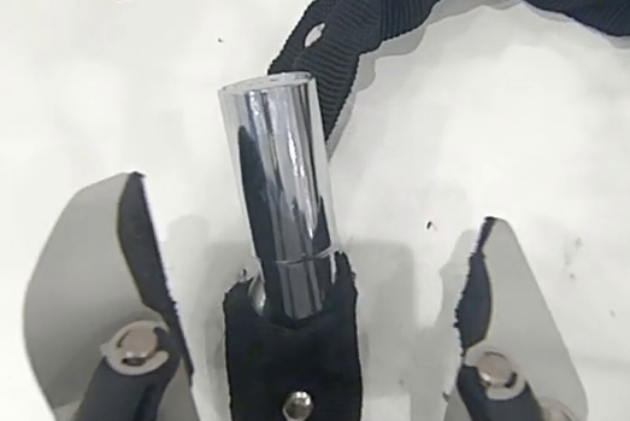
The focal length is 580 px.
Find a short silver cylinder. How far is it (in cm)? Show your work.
Pixel: (269, 113)
Edge pixels: (264, 76), (313, 313)
Span in pixels = √((313 − 264)² + (313 − 76)²) = 242 px
True span ≈ 4.7 cm
Distance from the camera = focal length × true span ÷ span in pixels = 580 × 4.7 ÷ 242 = 11.3 cm
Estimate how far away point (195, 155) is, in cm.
14.9
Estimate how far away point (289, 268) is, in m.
0.113
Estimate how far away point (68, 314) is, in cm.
8.6
